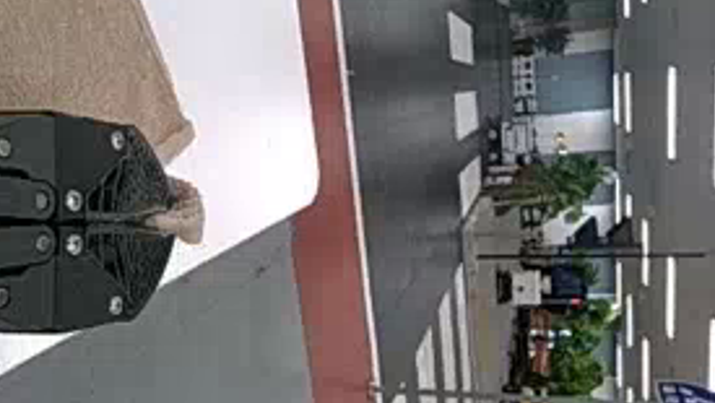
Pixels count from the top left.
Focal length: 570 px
depth of the surface at <211, 375> - 1.83 m.
sensor-to-surface at <482, 139> distance - 8.88 m.
far object the surface at <555, 347> vs the surface at <295, 22> - The surface at <555, 347>.
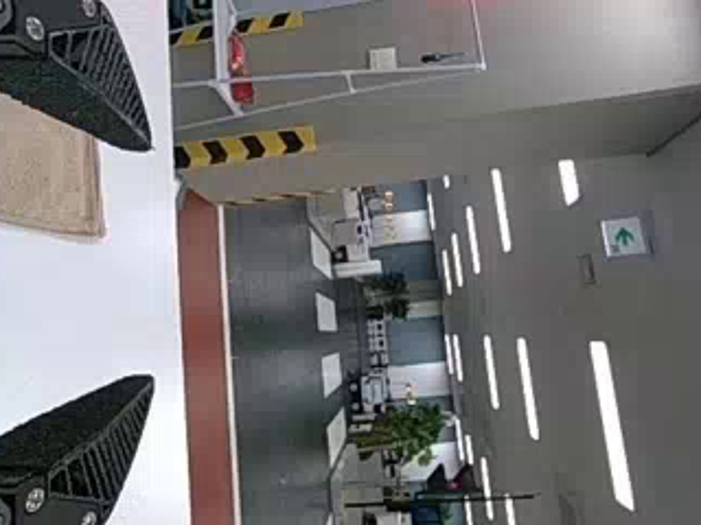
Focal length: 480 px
depth of the surface at <395, 108> - 2.22 m.
sensor-to-surface at <636, 191> distance - 3.06 m.
far object the surface at <312, 351> vs the surface at <101, 375> - The surface at <312, 351>.
